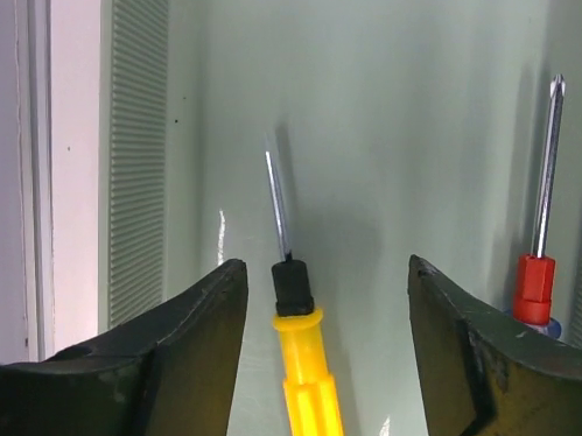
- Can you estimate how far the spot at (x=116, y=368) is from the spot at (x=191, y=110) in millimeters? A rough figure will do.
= 127
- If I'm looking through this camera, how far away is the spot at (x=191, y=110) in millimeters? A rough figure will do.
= 175
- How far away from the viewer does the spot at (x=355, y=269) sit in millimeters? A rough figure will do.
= 173
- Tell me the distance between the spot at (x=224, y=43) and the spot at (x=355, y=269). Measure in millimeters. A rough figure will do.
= 98
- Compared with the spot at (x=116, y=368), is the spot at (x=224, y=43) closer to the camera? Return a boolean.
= false
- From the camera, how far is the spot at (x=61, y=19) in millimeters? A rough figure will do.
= 381
